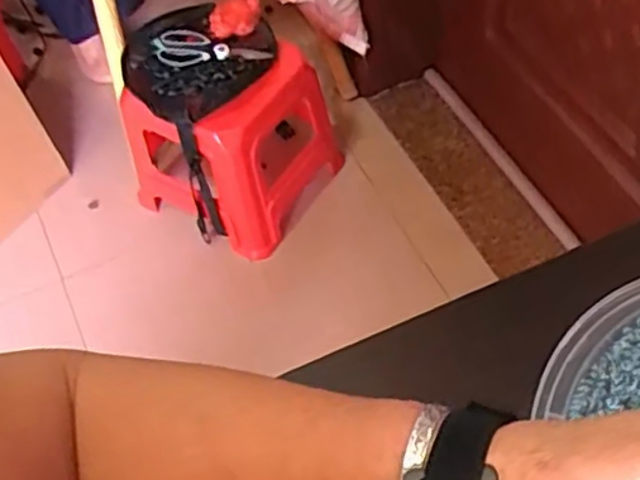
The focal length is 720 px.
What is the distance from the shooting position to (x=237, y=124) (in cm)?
123.1

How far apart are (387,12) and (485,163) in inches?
13.95

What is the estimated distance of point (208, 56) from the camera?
1.299 m

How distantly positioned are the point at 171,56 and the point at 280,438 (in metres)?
1.114

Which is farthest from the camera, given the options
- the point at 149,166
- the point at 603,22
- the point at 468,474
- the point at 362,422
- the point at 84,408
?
the point at 149,166

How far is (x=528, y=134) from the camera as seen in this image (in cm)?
155.3

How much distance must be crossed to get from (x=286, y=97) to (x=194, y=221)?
35.3 cm

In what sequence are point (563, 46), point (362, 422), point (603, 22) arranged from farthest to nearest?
1. point (563, 46)
2. point (603, 22)
3. point (362, 422)

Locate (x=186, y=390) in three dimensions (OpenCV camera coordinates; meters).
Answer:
(-0.059, 0.067, 0.323)

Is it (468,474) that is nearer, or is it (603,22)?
(468,474)

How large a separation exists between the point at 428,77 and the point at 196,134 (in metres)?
0.612

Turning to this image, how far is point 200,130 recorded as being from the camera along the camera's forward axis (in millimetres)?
1214

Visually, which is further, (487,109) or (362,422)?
(487,109)

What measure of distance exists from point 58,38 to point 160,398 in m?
1.755

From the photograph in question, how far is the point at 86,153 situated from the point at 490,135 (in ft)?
2.865

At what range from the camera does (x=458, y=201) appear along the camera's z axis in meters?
1.410

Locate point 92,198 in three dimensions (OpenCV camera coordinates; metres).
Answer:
(-0.452, -0.078, 1.521)

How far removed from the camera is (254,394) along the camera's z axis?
31.5 cm

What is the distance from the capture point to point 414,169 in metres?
1.453

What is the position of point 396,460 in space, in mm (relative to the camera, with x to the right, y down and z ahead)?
(29, 85, 269)

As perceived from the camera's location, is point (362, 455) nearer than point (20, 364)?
Yes

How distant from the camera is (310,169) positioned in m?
1.416

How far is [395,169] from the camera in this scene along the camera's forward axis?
1468 millimetres
